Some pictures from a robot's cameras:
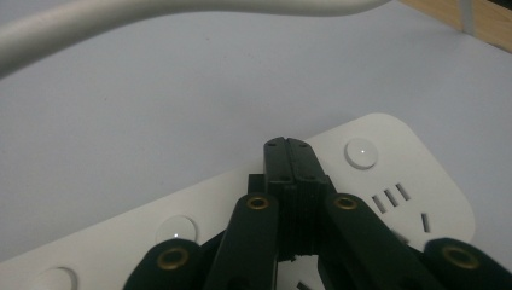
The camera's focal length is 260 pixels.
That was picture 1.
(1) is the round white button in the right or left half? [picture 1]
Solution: Right.
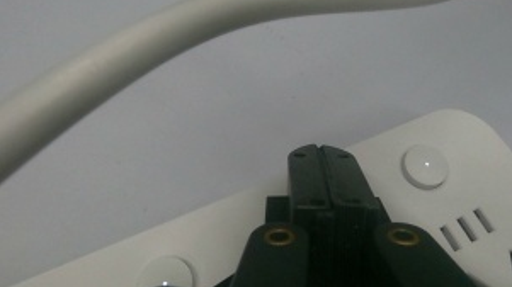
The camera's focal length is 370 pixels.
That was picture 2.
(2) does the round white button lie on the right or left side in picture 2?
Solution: Right.
